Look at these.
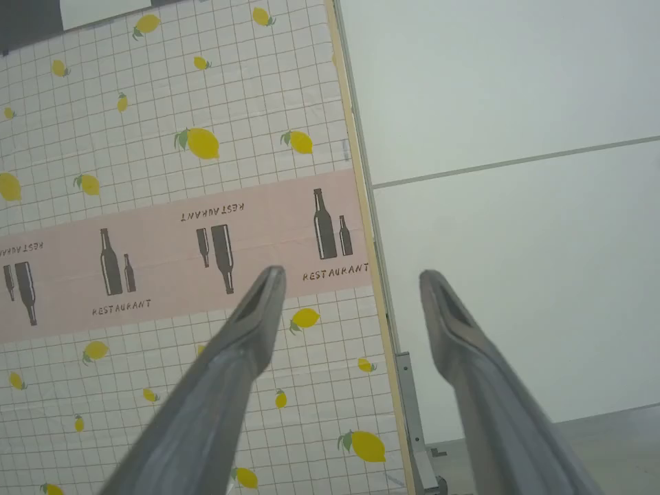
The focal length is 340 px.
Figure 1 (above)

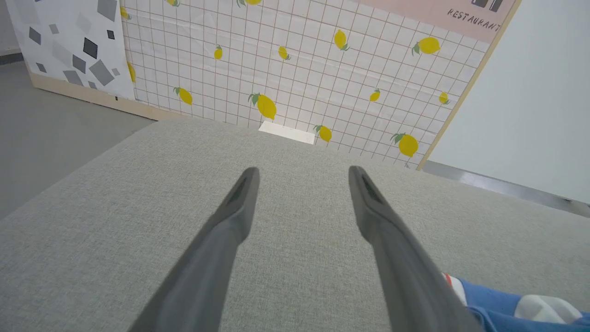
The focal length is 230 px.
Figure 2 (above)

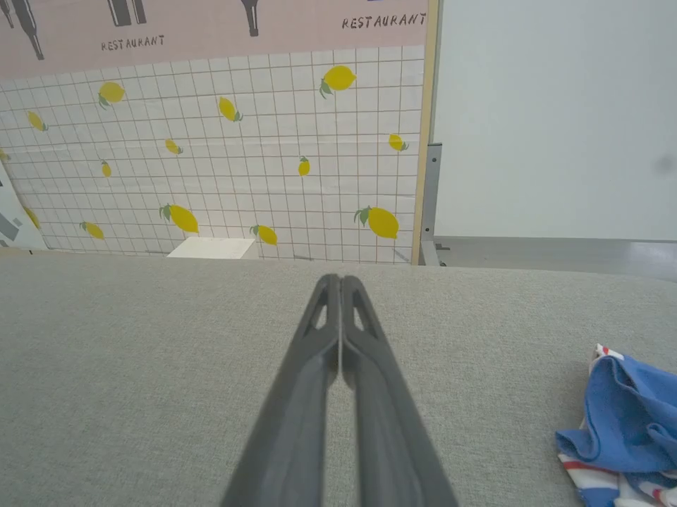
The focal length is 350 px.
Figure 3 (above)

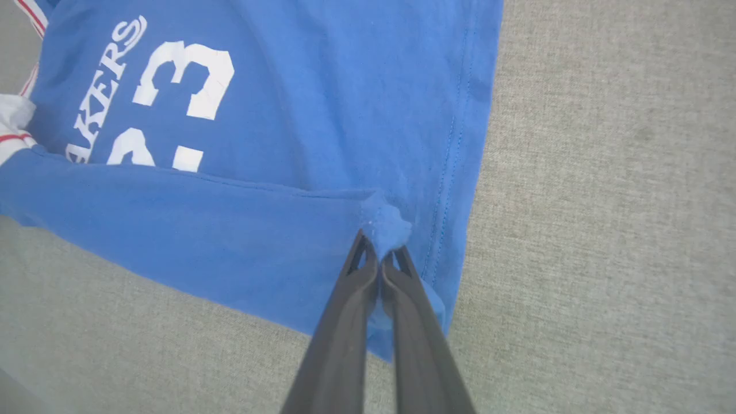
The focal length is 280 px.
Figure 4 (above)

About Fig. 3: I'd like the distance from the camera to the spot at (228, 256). 946 mm.
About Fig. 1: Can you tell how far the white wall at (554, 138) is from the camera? 984 mm.
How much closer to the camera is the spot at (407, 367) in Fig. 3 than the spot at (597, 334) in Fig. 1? 685 mm.
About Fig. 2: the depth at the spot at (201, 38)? 810 mm.
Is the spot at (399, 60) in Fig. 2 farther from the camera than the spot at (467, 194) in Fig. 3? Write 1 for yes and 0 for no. 0
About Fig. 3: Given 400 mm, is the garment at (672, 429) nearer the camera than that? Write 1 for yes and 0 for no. 1
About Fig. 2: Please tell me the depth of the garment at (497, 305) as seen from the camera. 190 mm.
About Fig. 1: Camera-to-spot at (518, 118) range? 992 mm.
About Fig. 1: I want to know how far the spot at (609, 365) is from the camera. 969 mm.
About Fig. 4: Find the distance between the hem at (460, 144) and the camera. 144 mm.
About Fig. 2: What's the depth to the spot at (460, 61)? 729 mm.
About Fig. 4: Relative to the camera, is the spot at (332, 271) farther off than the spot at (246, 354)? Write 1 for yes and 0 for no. 0
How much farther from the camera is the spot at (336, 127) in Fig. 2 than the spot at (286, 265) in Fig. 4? 769 mm.
